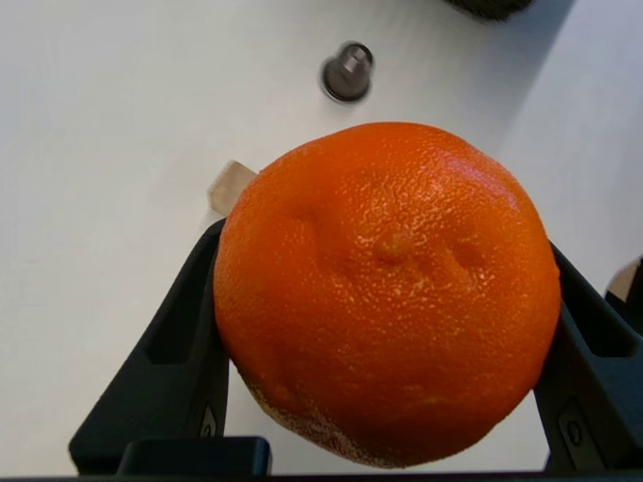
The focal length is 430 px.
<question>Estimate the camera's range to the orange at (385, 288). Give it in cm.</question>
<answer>6.6 cm</answer>
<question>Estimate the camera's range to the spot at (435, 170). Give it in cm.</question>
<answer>7.3 cm</answer>
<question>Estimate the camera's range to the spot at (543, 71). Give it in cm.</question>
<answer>33.5 cm</answer>
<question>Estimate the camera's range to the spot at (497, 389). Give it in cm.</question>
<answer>6.7 cm</answer>
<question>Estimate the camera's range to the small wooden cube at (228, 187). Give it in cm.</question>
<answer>23.8 cm</answer>
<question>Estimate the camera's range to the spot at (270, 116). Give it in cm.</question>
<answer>28.1 cm</answer>
